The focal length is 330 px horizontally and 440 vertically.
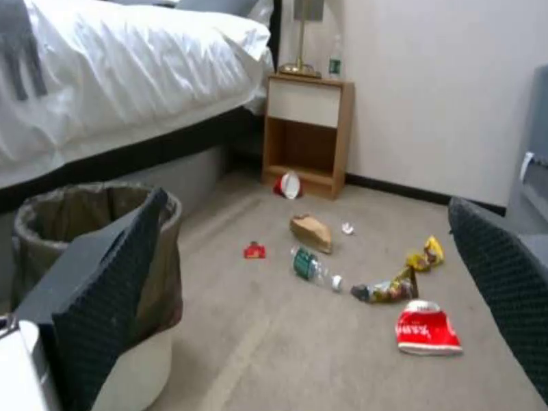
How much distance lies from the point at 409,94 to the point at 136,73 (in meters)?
1.25

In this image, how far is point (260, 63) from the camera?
4.448 ft

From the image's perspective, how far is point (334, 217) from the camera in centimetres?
140.3

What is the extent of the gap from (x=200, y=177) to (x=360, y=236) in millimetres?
664

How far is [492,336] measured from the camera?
0.81 meters

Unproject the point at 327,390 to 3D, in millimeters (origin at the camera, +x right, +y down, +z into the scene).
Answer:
(102, 265, 627)

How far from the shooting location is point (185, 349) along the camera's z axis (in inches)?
27.36

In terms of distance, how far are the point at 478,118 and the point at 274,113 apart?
0.94 meters

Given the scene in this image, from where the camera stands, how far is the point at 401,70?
1589mm

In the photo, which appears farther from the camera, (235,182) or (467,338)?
(235,182)

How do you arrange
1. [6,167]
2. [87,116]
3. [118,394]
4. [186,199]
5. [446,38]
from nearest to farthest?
1. [118,394]
2. [6,167]
3. [87,116]
4. [186,199]
5. [446,38]

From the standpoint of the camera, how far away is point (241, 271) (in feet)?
3.22

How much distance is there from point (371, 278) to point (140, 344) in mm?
700

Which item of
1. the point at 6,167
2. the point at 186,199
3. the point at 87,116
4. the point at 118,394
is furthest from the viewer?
the point at 186,199

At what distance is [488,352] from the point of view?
2.459 ft

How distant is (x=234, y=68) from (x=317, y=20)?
61.0 cm

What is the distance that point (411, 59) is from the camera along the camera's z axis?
1.56 m

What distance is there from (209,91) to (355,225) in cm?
68.0

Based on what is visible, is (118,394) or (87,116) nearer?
(118,394)

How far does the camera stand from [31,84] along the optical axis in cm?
66.5

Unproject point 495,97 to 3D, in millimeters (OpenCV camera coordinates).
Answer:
(994, -364, 1458)

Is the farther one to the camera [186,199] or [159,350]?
[186,199]

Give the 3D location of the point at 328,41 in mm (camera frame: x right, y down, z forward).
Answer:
(274, -623, 1683)
